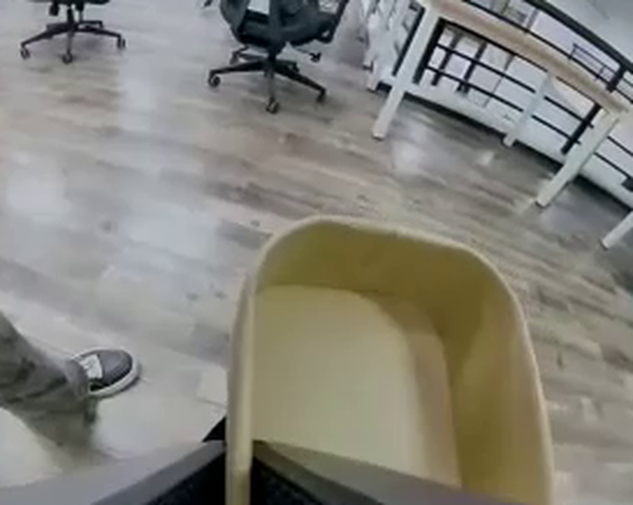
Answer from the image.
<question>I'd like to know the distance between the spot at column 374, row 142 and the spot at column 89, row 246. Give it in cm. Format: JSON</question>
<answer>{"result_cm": 148.3}</answer>
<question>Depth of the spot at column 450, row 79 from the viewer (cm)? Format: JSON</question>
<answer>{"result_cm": 247.5}</answer>
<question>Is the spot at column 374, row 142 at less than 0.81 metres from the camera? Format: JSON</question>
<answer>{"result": false}</answer>
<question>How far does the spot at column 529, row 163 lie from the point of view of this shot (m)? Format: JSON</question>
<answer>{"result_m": 2.511}</answer>
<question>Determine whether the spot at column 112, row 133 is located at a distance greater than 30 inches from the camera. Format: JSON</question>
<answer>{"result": true}</answer>
